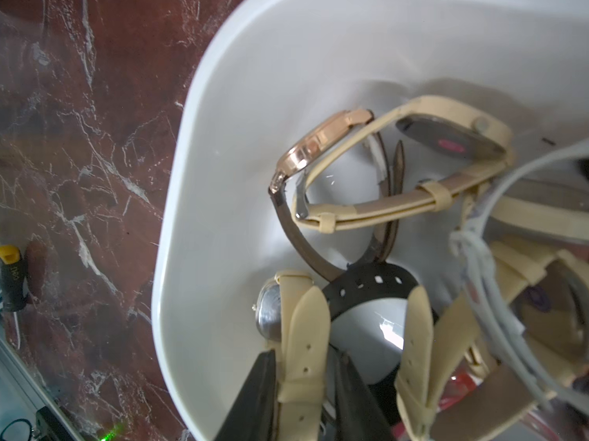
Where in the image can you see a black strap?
(372, 279)

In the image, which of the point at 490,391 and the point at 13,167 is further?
the point at 13,167

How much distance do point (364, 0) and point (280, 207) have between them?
0.072 m

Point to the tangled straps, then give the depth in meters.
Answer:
(522, 264), 0.077 meters

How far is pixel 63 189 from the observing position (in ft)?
0.894

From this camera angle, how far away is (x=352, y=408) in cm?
7.0

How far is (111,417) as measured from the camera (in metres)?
0.303

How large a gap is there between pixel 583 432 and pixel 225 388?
139mm

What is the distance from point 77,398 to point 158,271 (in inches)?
14.38

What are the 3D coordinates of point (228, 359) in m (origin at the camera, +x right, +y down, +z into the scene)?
(-0.034, 0.067, 0.138)

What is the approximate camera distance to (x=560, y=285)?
0.077 m

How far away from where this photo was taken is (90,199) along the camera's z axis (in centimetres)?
25.2

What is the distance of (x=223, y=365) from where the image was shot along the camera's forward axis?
0.135m

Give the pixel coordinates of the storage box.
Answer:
(217, 106)

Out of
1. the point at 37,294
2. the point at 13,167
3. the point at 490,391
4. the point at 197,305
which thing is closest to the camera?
the point at 490,391

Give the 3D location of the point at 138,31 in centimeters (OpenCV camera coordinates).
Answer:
(-11.0, -12.4, 18.7)

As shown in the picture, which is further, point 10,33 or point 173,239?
point 10,33

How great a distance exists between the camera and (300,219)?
9.3cm

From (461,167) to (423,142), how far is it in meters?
0.019

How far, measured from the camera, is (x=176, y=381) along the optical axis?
0.119 metres
